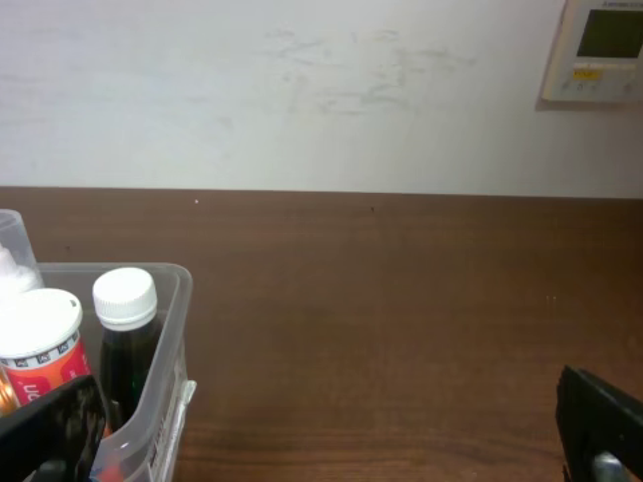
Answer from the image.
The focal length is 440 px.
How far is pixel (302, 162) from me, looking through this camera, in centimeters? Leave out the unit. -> 62.2
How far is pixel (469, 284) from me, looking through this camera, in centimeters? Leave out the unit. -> 44.8
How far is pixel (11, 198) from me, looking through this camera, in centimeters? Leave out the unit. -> 56.7
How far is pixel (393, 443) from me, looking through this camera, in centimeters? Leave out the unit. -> 28.2
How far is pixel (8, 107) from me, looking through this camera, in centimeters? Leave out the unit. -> 55.4
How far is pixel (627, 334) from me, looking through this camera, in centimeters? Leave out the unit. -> 39.4
